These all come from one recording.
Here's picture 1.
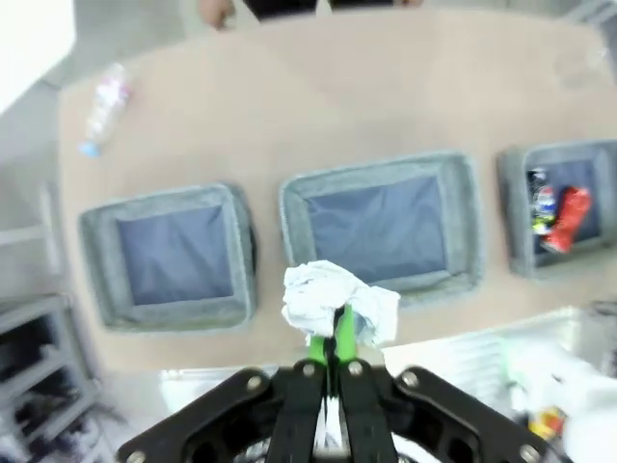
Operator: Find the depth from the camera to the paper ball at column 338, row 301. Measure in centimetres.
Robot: 13.8 centimetres
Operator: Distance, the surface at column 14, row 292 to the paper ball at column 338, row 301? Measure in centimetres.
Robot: 231.2 centimetres
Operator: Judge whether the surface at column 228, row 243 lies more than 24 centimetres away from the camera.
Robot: yes
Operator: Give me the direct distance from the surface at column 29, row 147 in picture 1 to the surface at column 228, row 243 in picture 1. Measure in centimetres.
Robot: 177.7 centimetres
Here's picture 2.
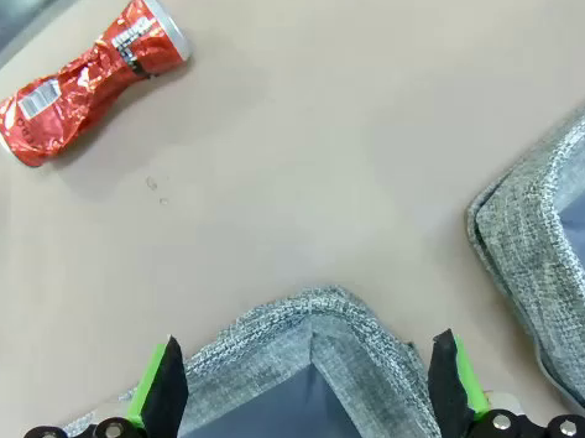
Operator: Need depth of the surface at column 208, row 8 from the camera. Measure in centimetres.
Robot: 27.2 centimetres
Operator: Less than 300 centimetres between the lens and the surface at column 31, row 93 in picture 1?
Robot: yes
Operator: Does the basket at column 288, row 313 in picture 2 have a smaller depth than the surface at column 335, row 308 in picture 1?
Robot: no
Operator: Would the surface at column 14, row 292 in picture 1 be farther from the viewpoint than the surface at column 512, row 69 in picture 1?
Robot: yes
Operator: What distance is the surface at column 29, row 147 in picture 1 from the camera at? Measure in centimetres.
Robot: 145.5 centimetres
